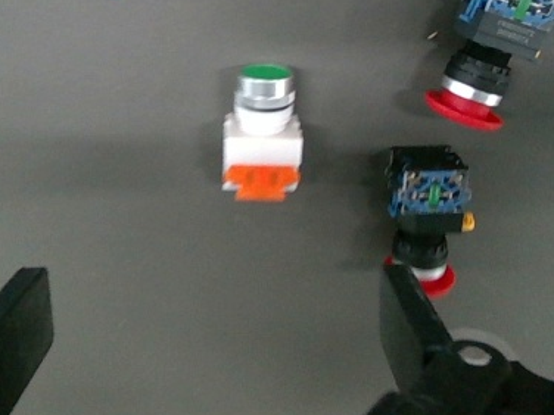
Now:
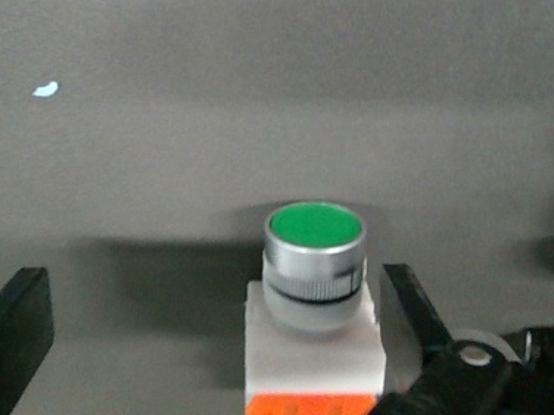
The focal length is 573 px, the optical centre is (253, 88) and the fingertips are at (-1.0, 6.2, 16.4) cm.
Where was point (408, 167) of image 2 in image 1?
[319, 45]
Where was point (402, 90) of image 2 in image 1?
[317, 0]
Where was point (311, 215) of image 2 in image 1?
[264, 67]
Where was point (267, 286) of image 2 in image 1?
[237, 106]
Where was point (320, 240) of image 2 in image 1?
[269, 76]
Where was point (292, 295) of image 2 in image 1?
[251, 107]
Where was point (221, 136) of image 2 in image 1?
[214, 23]
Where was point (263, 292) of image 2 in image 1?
[235, 114]
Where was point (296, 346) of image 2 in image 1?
[253, 137]
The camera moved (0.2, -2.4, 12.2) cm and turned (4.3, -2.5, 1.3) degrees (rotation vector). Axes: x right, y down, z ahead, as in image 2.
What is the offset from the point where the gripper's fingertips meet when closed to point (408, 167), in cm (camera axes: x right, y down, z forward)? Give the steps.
In image 1: (319, 45)
Lens distortion: small
With the camera's turn undone = (319, 45) rotated by (-4.3, 2.5, -1.3) degrees = (344, 86)
Parallax in y = 86 - 167 = -81 px
Pixels from centre = 86 - 88 = -2 px
Depth = (focal length · move down - pixels from centre · move ahead) / parallax = (573 · (-2.4) - (-2) · 12.2) / (-81) = (-1375.2 - (-24.4)) / (-81) = -1350.8 / (-81) = 16.7 cm
Right of the camera = (x - centre x) · depth / focal length = (408 - 253) · 16.7 / 573 = 4.5 cm
Down from the camera = (y - centre y) · depth / focal length = (167 - 88) · 16.7 / 573 = 2.3 cm
Offset = (right, down, depth) - fingertips = (4.5, 2.3, 16.7) - (-1.0, 6.2, 16.4) = (5.5, -3.9, 0.3) cm
Between the fingers? no
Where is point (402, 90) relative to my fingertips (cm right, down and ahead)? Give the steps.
In image 1: (317, 0)
Lens distortion: small
With the camera's turn undone = (317, 0) rotated by (-4.3, 2.5, -1.3) degrees = (340, 42)
Parallax in x = 340 - 402 = -62 px
Pixels from centre = 340 - 253 = 87 px
Depth = (focal length · move right - pixels from centre · move ahead) / parallax = (573 · 0.2 - 87 · 12.2) / (-62) = (114.6 - 1061.4) / (-62) = -946.8 / (-62) = 15.3 cm
Right of the camera = (x - centre x) · depth / focal length = (402 - 253) · 15.3 / 573 = 4.0 cm
Down from the camera = (y - centre y) · depth / focal length = (90 - 88) · 15.3 / 573 = 0.1 cm
Offset = (right, down, depth) - fingertips = (4.0, 0.1, 15.3) - (-1.0, 6.2, 16.4) = (5.0, -6.1, -1.1) cm
Between the fingers? no
